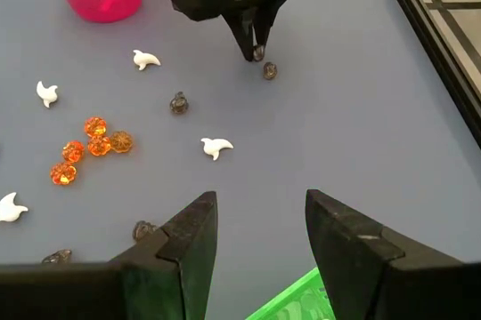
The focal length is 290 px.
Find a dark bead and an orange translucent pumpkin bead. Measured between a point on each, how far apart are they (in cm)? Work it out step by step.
Dark bead: at (179, 103), depth: about 32.9 cm
Orange translucent pumpkin bead: at (98, 143), depth: about 30.3 cm
Gap across the image: about 9.3 cm
Depth gap = 32.9 - 30.3 = 2.6 cm
Straight-line distance = sqrt(gap across the image^2 + depth gap^2) = sqrt(9.3^2 + 2.6^2) = 9.7 cm
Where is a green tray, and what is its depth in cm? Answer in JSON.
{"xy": [306, 298], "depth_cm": 23.4}
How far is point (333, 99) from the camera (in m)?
0.35
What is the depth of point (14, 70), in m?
0.35
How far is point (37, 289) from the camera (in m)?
0.04
